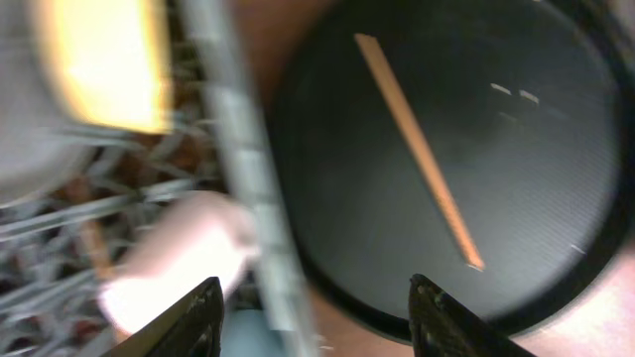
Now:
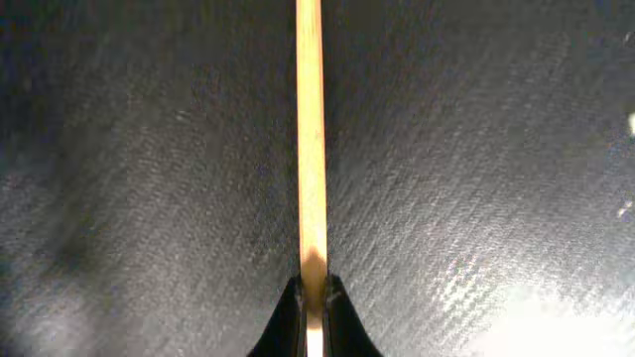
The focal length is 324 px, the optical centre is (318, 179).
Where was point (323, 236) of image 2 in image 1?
[418, 136]
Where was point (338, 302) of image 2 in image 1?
on the gripper
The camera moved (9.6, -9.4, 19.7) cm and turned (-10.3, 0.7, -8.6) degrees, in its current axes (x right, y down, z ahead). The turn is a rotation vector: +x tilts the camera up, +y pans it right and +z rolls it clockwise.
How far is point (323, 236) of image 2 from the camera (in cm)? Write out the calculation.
Match in image 1: (418, 136)
Lens distortion: small
With the camera's turn undone = (418, 136) rotated by (10.3, -0.7, 8.6) degrees = (427, 91)
Shift in y = 91 − 236 = -145 px
Pixels from centre = 91 − 179 = -88 px
Depth = (focal length × move down − pixels from centre × move ahead) ÷ shift = (324 × (-9.4) − (-88) × 19.7) ÷ (-145) = (-3045.6 − (-1733.6)) ÷ (-145) = -1312 ÷ (-145) = 9.0 cm
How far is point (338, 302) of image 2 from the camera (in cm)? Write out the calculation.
Match in image 1: it moves with the camera, so can't triangulate
Depth ≈ 7.5 cm
